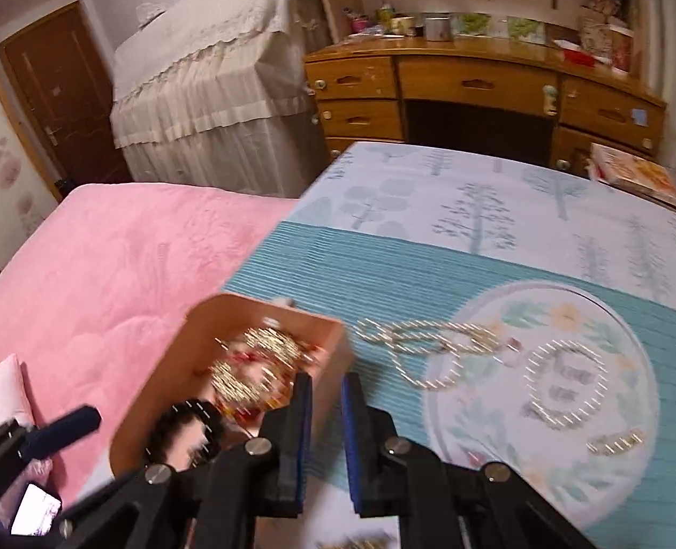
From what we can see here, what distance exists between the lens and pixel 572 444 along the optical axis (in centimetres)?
15.7

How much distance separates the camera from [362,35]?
1.06 m

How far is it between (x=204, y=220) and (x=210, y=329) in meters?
0.48

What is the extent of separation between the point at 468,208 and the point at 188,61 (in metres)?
1.46

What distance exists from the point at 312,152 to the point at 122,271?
0.90 m

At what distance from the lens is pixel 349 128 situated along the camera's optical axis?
3.652 feet

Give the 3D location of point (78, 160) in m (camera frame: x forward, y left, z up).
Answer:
(2.157, 2.341, 1.103)

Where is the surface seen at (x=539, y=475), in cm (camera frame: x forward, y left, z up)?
(15.1, -13.2, -12.6)

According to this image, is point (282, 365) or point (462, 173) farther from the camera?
point (462, 173)

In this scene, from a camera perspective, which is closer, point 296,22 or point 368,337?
point 368,337

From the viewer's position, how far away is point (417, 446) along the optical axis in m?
0.08

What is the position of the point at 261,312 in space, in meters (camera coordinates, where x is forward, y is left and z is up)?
(0.247, 0.059, -0.029)

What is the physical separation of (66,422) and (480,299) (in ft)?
1.02

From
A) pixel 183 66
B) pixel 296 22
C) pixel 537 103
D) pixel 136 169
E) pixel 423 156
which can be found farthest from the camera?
pixel 136 169

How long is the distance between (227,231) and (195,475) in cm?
60.2

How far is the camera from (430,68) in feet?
2.66

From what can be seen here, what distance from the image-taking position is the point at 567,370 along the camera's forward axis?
0.19 metres

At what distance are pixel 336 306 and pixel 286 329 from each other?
5.3cm

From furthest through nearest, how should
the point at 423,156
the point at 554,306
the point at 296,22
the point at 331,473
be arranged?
the point at 296,22 > the point at 423,156 > the point at 554,306 > the point at 331,473

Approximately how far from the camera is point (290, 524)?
164 mm

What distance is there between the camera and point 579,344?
0.671ft

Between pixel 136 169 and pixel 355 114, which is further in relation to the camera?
pixel 136 169

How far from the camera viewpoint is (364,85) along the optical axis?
950 mm
